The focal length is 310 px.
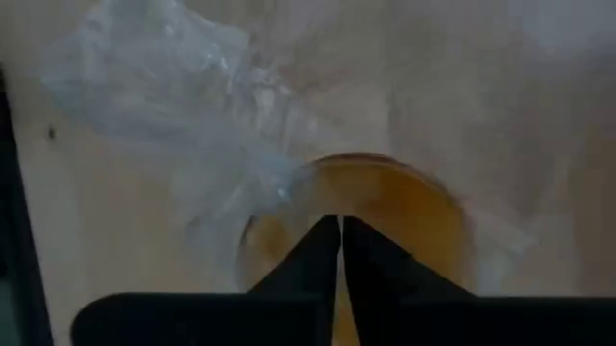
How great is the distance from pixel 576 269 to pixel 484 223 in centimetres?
8.1

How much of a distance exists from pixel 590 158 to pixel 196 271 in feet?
0.984

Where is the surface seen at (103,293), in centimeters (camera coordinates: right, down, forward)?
(-13.8, 8.0, 20.8)

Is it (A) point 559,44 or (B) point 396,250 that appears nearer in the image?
(B) point 396,250

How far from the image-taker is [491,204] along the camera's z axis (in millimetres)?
228

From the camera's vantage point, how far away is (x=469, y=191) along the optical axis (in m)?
0.227

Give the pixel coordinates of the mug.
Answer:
(404,216)

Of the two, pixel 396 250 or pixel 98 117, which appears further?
pixel 98 117

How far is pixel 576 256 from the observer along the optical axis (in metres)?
0.232

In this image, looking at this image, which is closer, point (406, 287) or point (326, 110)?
point (406, 287)

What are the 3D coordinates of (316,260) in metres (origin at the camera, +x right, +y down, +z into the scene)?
(0.002, 0.019, 0.069)

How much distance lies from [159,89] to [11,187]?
0.118 m

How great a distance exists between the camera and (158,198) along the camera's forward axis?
211 mm

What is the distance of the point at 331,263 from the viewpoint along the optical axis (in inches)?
2.77

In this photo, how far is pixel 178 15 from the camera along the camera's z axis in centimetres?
21.3

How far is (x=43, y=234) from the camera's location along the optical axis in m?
0.208

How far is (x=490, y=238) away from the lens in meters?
0.228

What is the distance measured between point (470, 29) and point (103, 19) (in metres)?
0.259
